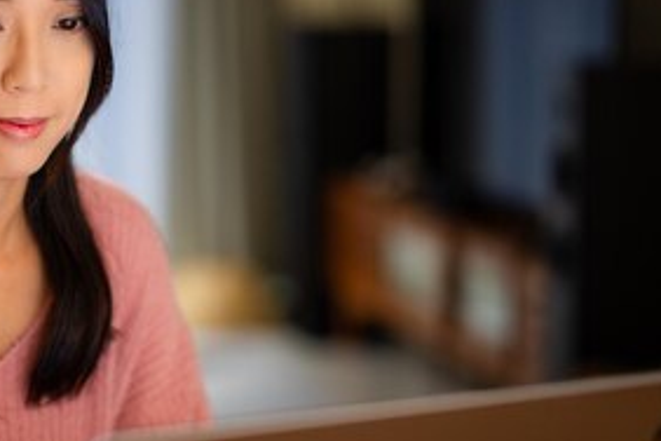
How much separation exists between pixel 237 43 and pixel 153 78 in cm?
28

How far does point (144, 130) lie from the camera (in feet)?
17.6

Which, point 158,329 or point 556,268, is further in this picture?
point 556,268

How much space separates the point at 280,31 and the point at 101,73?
4.05 meters

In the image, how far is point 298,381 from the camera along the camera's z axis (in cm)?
449

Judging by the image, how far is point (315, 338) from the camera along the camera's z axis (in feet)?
16.4

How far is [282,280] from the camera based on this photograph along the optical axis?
5.50 m

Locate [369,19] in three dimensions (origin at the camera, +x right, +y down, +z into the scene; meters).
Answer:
(0.12, -0.63, 5.48)

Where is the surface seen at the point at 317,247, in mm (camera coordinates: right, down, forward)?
(-37, 77, 4999)

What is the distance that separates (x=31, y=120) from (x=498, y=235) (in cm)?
284

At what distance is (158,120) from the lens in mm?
5349

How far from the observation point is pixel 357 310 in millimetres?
4906

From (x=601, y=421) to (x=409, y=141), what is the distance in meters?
4.21

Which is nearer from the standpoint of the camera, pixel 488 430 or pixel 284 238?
pixel 488 430

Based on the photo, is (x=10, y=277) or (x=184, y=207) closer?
(x=10, y=277)

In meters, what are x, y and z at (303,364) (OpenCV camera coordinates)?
(-0.07, 0.39, 4.69)

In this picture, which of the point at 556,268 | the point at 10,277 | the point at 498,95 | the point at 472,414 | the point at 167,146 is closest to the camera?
the point at 472,414

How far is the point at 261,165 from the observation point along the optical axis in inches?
216

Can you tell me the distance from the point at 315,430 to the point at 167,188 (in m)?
4.55

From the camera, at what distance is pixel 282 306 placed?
5368mm

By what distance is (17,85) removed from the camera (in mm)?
1310

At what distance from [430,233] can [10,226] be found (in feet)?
9.54

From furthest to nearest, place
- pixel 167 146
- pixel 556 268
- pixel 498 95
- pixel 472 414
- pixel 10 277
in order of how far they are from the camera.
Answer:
pixel 167 146 > pixel 498 95 > pixel 556 268 > pixel 10 277 > pixel 472 414
